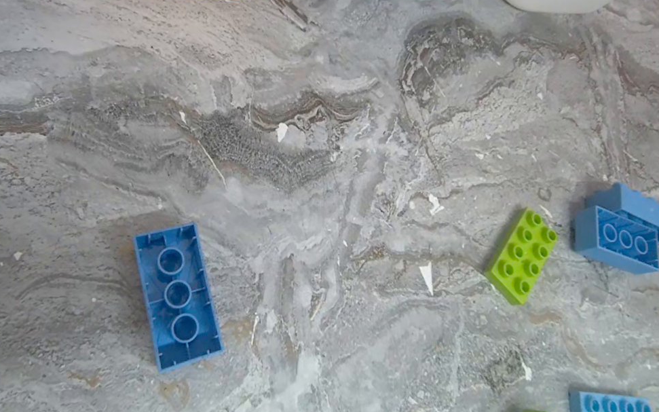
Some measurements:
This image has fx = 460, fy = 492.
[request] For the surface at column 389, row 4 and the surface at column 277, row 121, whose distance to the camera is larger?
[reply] The surface at column 389, row 4
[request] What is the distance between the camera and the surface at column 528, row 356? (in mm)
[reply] 322 millimetres
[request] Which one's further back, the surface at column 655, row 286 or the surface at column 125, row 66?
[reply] The surface at column 655, row 286
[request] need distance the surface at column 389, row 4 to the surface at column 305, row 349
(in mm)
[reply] 252 millimetres
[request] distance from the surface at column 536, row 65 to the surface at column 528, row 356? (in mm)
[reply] 231 millimetres
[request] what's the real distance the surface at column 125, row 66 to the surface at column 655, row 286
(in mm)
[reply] 429 millimetres
